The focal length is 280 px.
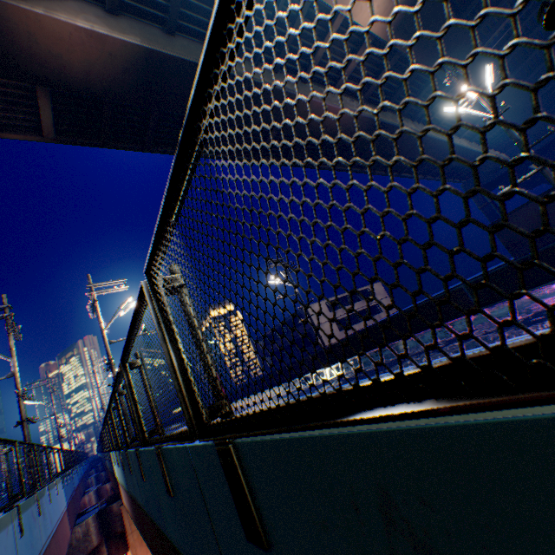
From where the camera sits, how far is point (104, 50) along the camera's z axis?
8773 mm

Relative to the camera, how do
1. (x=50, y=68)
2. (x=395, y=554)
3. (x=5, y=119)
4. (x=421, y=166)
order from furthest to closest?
(x=421, y=166) → (x=5, y=119) → (x=50, y=68) → (x=395, y=554)

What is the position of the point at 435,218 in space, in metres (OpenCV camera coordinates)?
(0.27, -0.10, 0.48)

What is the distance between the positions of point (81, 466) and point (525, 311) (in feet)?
133

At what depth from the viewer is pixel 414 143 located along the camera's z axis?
72.8 feet

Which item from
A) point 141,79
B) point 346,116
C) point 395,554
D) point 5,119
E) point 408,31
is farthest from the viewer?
point 346,116

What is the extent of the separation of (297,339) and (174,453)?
38.2 meters

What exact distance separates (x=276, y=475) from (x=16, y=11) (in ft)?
39.6

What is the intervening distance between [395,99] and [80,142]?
18.6 metres

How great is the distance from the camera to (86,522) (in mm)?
15000

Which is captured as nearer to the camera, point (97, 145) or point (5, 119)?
point (5, 119)

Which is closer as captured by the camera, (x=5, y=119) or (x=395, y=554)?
(x=395, y=554)

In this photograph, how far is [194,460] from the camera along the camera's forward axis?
241 centimetres

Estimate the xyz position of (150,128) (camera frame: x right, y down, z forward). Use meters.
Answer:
(-6.05, -7.08, 13.21)

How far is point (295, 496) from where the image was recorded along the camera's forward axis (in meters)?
1.24

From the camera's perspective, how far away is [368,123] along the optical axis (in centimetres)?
1752

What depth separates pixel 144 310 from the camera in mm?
2332

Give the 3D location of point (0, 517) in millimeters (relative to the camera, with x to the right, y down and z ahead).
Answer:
(-4750, 4111, 4758)

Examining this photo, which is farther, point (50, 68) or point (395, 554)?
point (50, 68)

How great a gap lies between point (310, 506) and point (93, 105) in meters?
15.2

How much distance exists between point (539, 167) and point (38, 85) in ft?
57.6

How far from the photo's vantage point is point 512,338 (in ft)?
20.2

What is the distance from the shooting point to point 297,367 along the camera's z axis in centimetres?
2455
